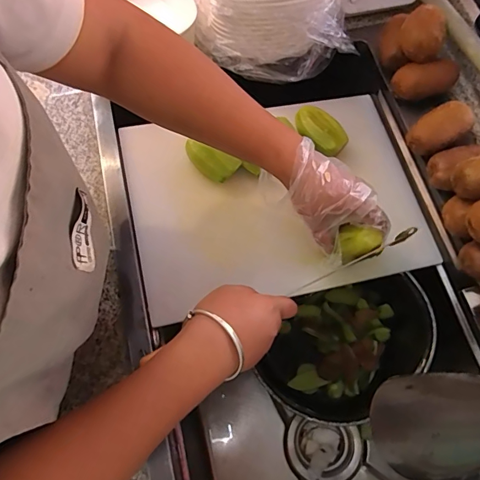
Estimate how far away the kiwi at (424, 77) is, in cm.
52.1
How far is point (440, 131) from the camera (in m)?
0.47
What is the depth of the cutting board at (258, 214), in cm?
51.9
